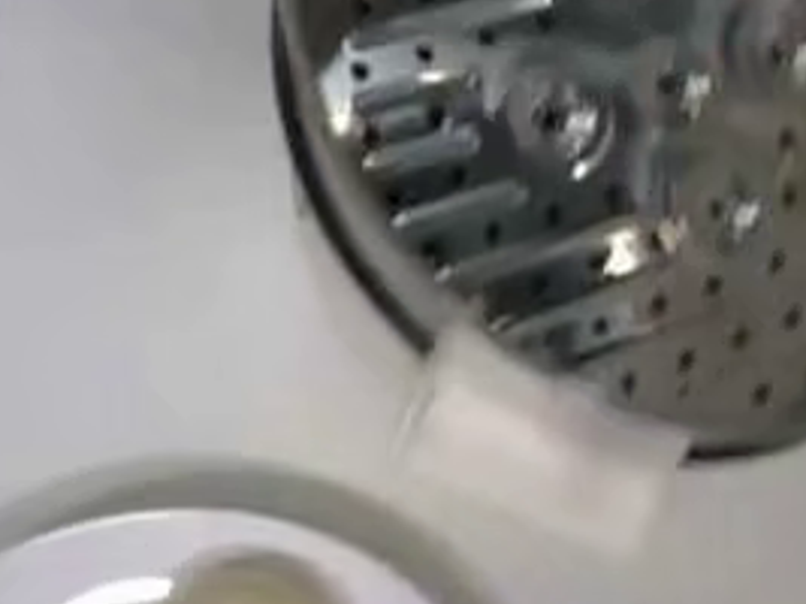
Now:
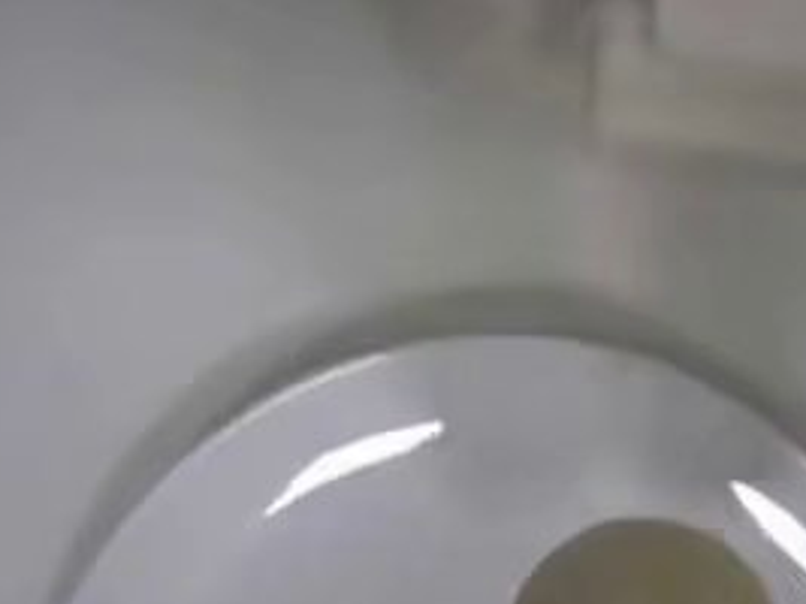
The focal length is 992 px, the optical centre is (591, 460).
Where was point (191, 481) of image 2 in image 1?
[30, 554]
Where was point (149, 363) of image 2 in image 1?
[34, 448]
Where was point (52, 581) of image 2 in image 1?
out of view
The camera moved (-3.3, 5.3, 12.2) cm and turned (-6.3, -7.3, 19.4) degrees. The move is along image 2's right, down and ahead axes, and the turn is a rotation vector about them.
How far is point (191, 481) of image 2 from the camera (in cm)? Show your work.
Match in image 1: (30, 554)
Lens distortion: small
Corrected for the turn = (30, 554) rotated by (6.3, 7.3, -19.4) degrees = (230, 592)
Shift in y = 592 - 481 = 111 px
Pixels from centre = 592 - 460 = 132 px
Depth = (focal length * move down - pixels from centre * move ahead) / shift = (992 * 5.3 - 132 * 12.2) / 111 = (5257.6 - 1610.4) / 111 = 3647.2 / 111 = 32.9 cm
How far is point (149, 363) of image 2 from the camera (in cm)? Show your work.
Match in image 1: (34, 448)
Lens distortion: small
Corrected for the turn = (34, 448) rotated by (6.3, 7.3, -19.4) degrees = (197, 499)
Shift in y = 499 - 363 = 136 px
Pixels from centre = 499 - 460 = 39 px
Depth = (focal length * move down - pixels from centre * move ahead) / shift = (992 * 5.3 - 39 * 12.2) / 136 = (5257.6 - 475.8) / 136 = 4781.8 / 136 = 35.2 cm
